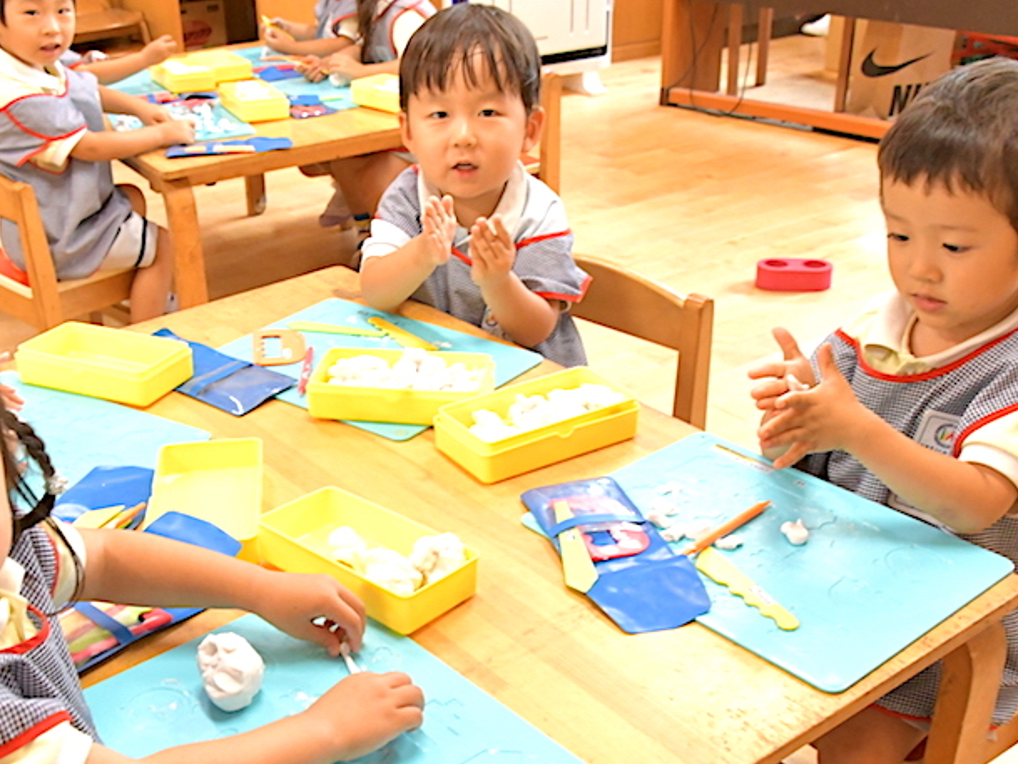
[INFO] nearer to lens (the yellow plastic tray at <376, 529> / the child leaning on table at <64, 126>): The yellow plastic tray
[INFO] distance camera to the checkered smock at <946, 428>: 1.43 m
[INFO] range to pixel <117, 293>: 2.66 m
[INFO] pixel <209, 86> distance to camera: 2.89 m
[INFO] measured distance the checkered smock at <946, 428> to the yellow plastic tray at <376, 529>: 0.50 m
